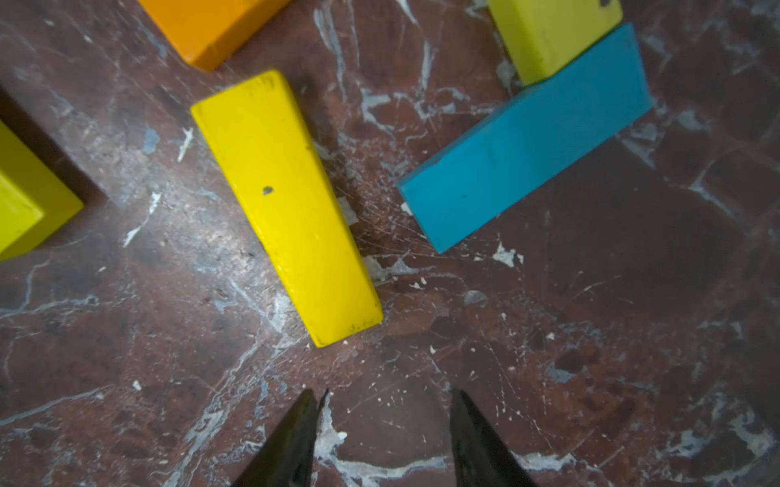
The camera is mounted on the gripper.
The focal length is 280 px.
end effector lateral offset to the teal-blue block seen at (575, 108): 0.067 meters to the right.
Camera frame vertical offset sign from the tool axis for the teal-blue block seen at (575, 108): Up.
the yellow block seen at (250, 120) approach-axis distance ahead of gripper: 0.030 meters.
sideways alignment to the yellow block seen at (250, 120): 0.042 meters to the left.
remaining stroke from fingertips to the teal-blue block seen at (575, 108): 0.043 meters.
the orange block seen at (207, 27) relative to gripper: 0.050 meters to the left / 0.105 meters up / 0.033 meters forward.
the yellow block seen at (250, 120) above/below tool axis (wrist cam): 0.082 meters up.
